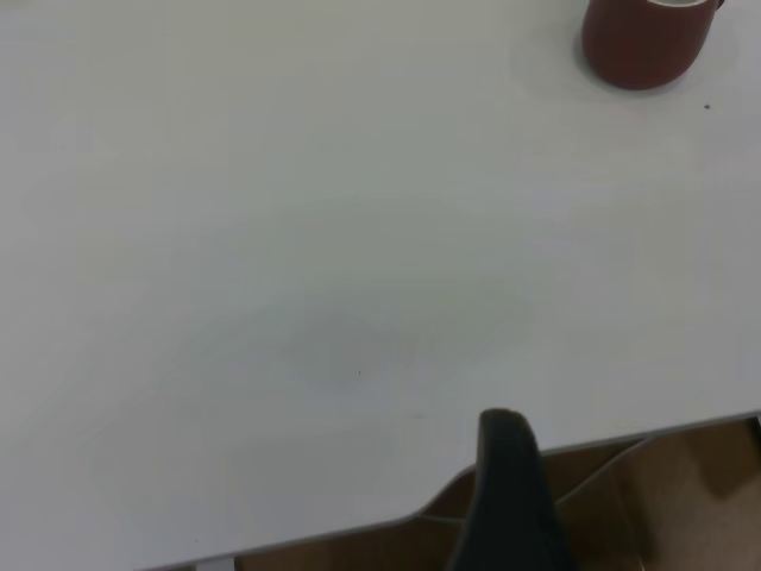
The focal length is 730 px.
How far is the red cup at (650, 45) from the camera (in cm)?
54.1
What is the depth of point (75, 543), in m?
0.435
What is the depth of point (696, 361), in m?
0.487
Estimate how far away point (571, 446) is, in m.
0.464
